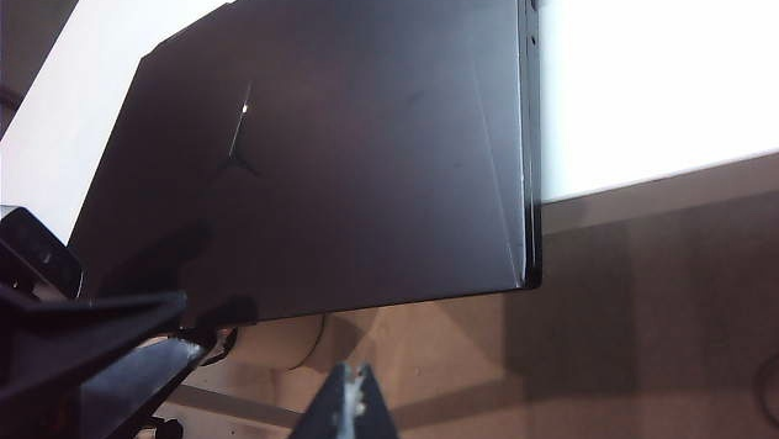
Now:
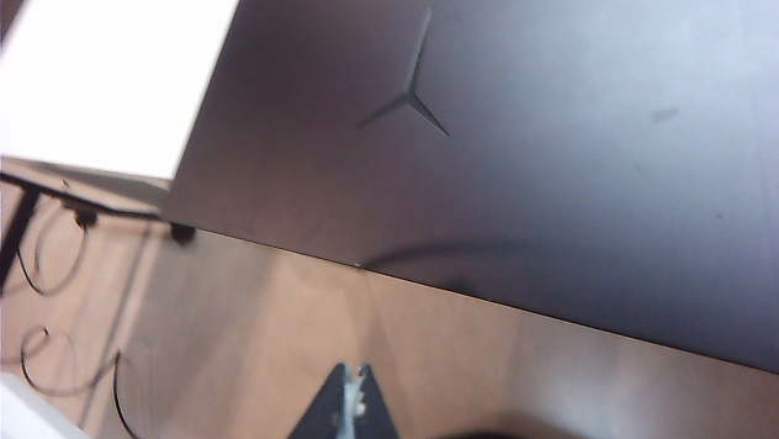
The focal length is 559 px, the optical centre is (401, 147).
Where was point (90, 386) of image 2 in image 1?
out of view
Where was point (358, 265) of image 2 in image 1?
[183, 327]
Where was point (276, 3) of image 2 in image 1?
[141, 119]
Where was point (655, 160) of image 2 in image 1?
[411, 139]
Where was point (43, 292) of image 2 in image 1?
out of view
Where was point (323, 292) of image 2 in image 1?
out of view
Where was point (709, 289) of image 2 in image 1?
[454, 232]
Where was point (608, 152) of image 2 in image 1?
[377, 145]
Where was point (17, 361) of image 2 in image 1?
out of view
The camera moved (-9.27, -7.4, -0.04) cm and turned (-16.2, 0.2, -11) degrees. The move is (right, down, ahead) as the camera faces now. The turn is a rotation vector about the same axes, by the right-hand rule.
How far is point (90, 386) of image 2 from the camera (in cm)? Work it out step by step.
Same point in image 1: out of view, so can't triangulate
Depth by eye ≈ 154.4 cm
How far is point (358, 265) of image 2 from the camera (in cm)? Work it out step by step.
Same point in image 1: (183, 327)
Lens distortion: small
Without the rotation = (183, 327) rotated by (16.2, -0.2, 11) degrees = (175, 121)
Disparity in x = 175 − 358 = -183 px
Pixels from centre = 175 − 401 = -226 px
Depth = (focal length × move right − pixels from centre × move ahead) / disparity = (559 × (-9.27) − (-226) × (-0.04)) / (-183) = (-5181.93 − 9.04) / (-183) = -5190.97 / (-183) = 28.4 cm
